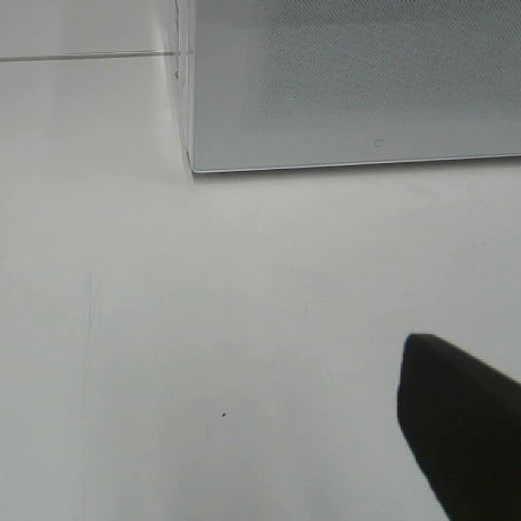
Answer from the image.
end effector tip to the microwave oven distance ... 39.4 cm
